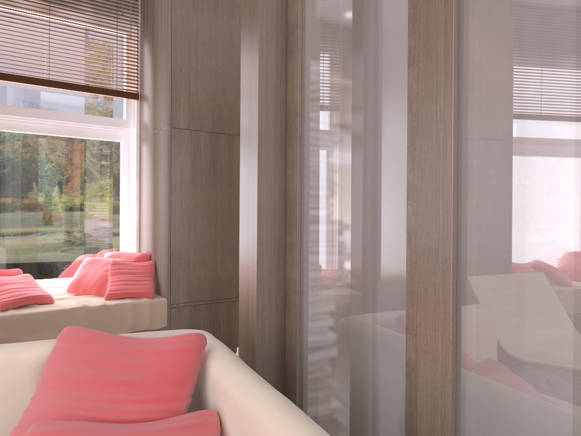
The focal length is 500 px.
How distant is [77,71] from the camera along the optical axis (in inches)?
153

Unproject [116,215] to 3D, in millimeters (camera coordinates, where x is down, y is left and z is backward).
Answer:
(-21, 1460, -4224)

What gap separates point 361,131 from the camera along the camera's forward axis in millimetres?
1342

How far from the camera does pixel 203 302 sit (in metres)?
3.91

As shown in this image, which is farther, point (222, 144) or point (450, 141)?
point (222, 144)

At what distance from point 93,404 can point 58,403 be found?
4.1 inches

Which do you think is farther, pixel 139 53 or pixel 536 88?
pixel 139 53

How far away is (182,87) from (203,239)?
1.16 m

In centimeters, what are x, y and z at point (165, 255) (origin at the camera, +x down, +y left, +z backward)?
(28, 94, -377)

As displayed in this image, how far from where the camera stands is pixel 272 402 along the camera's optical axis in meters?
1.07

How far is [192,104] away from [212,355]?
275 centimetres

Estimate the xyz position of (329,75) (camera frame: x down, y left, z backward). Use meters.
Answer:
(-0.43, -0.12, -1.51)

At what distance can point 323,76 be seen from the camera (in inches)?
60.9

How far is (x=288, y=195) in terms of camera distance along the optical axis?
5.78 ft

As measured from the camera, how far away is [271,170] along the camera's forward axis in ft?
5.78

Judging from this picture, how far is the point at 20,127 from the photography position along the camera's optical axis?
12.4 ft

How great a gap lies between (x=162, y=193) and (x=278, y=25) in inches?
90.5

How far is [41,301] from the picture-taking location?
339 cm

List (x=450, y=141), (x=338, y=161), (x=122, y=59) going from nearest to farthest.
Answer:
1. (x=450, y=141)
2. (x=338, y=161)
3. (x=122, y=59)

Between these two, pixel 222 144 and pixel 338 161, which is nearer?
pixel 338 161

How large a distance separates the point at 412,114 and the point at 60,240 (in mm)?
3547

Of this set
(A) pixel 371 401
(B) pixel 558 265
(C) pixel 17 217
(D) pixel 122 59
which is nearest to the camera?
(B) pixel 558 265

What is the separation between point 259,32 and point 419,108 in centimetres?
85
